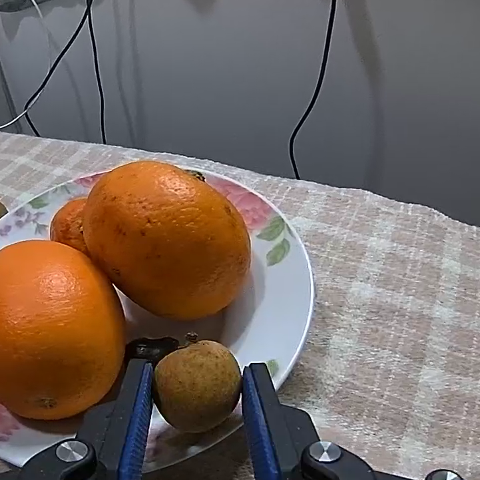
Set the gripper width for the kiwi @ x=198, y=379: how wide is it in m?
0.027
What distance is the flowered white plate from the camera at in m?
0.164
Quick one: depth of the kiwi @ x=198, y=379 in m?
0.112
